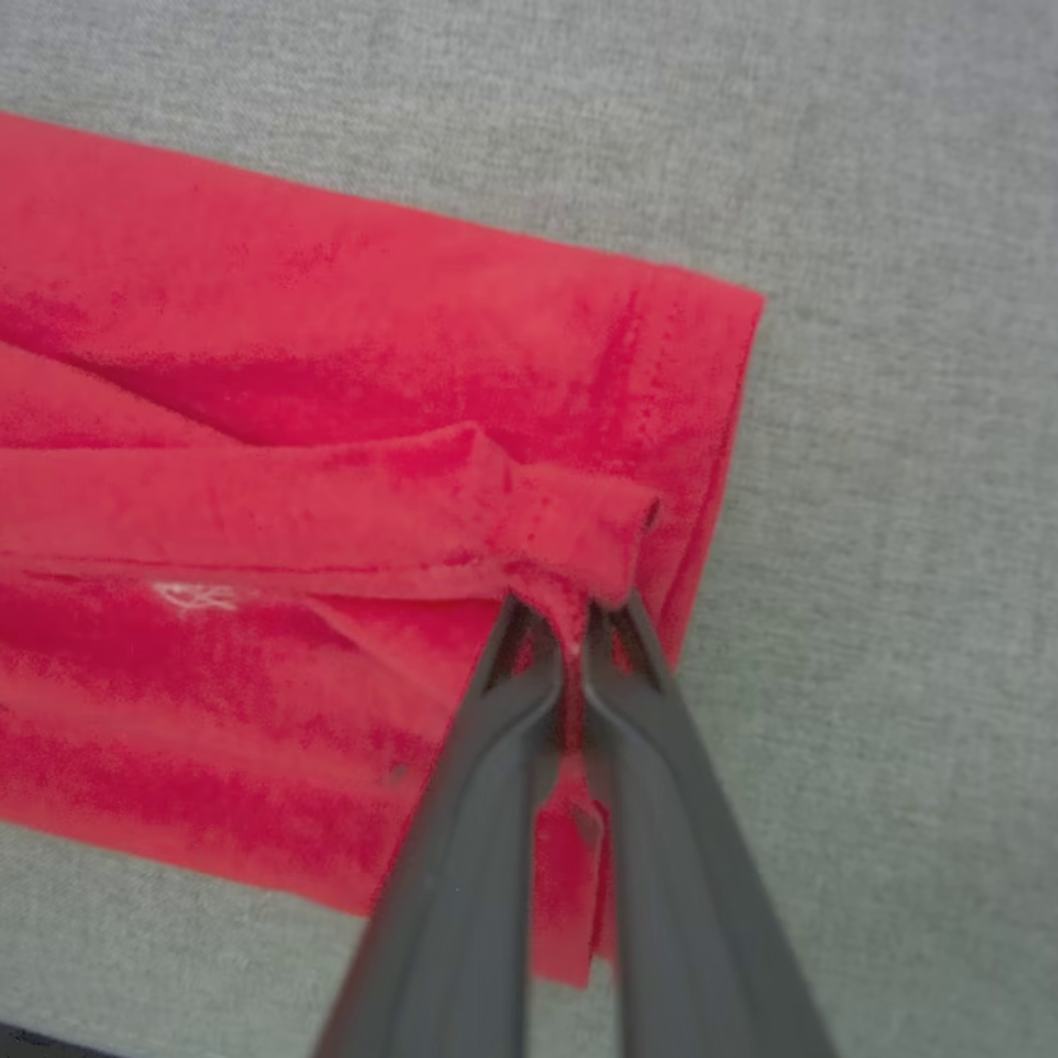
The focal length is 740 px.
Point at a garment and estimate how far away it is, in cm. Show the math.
Position in the image: (109, 434)
Edge pixels: (30, 825), (185, 156)
Size in the image = sqrt((185 - 30)^2 + (825 - 156)^2) = 687 px
True size ≈ 12.5 cm
Distance = focal length * true size / size in the image = 740 * 12.5 / 687 = 13.5 cm
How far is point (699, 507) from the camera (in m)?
0.127
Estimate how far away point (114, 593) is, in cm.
13.1
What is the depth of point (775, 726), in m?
0.134
